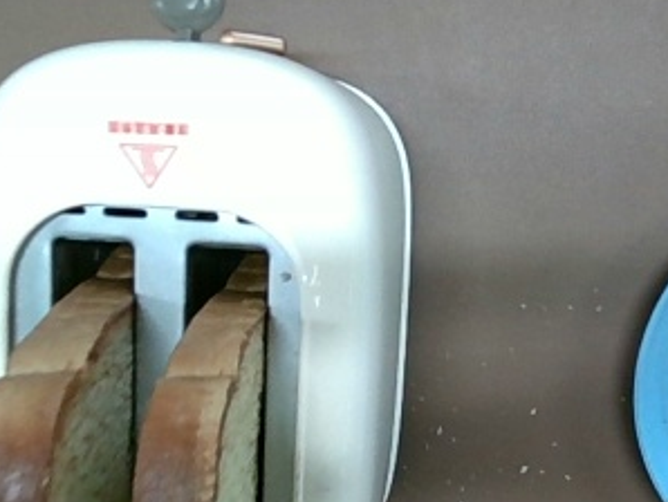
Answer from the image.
| farther from lens, pixel (144, 476) or the white toaster located at (344, 370) | white toaster located at (344, 370) |
| pixel (402, 500) minus pixel (45, 140) depth (metres) | 0.167 |
| pixel (254, 90) distance from viewpoint (metres) | 0.266 |
| pixel (572, 500) distance to camera (metres) | 0.427 |
| farther from camera (pixel (429, 357) vs pixel (290, 70)) | pixel (429, 357) |
| the white toaster located at (344, 370) → pixel (144, 476) length (metres) | 0.080 |
